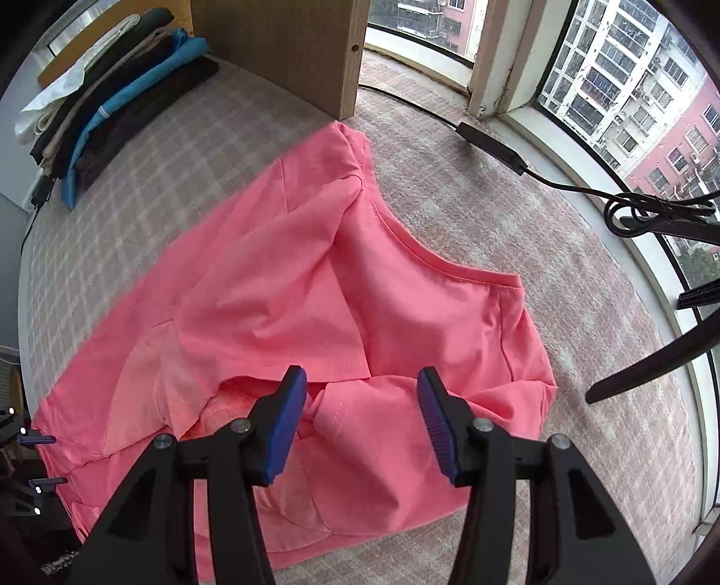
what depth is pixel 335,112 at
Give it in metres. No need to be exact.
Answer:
Roughly 0.21 m
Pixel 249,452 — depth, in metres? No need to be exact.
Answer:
Roughly 0.06 m
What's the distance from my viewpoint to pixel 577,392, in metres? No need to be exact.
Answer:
Roughly 0.14 m
